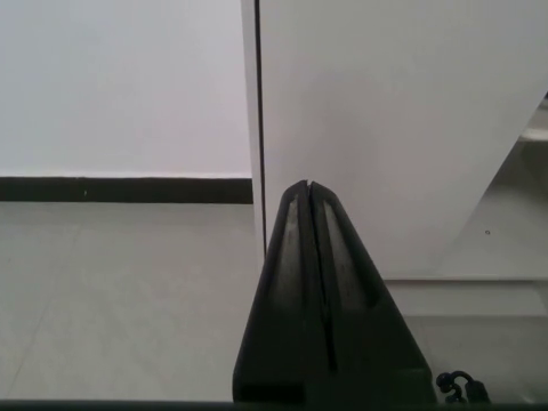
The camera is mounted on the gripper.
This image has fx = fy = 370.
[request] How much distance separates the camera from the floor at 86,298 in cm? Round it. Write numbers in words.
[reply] Sixty-one centimetres.
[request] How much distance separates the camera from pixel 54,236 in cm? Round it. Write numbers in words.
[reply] Sixty-eight centimetres.
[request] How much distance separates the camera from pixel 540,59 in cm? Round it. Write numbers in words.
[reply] Twenty-six centimetres.
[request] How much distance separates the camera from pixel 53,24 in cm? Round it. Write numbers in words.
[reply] Fifty centimetres.
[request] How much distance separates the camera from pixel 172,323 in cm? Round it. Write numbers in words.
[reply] Fifty-eight centimetres.
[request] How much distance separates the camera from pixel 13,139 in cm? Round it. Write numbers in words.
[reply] Sixty-three centimetres.
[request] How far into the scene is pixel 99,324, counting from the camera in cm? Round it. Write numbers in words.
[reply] Fifty-eight centimetres.
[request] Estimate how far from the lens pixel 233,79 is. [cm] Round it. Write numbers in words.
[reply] Fifty-four centimetres.
